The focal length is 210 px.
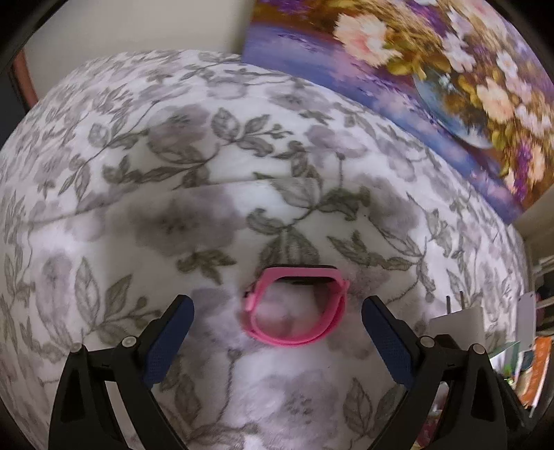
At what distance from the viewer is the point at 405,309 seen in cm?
13.8

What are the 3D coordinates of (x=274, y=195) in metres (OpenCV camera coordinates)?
(-0.001, -0.029, 0.146)

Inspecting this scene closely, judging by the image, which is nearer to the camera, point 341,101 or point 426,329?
point 426,329

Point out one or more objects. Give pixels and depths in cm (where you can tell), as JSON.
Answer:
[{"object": "floral blanket", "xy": [173, 194], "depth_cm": 12.6}, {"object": "pink watch band", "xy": [296, 308]}]

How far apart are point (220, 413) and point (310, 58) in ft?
1.199

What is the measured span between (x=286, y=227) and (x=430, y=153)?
25.4 centimetres

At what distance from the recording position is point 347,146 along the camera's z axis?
188 millimetres

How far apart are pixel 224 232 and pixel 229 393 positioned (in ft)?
0.345

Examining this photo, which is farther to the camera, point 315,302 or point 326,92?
point 326,92

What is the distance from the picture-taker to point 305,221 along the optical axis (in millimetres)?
150

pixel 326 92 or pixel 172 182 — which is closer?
pixel 172 182

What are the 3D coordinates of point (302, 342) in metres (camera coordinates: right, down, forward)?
(0.015, 0.060, 0.112)

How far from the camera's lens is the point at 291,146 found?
0.174m

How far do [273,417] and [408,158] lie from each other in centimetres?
28.4

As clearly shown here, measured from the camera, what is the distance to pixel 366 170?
0.591 ft

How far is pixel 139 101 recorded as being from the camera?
0.171m

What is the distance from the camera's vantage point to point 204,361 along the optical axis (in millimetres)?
107

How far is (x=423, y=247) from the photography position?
0.538ft
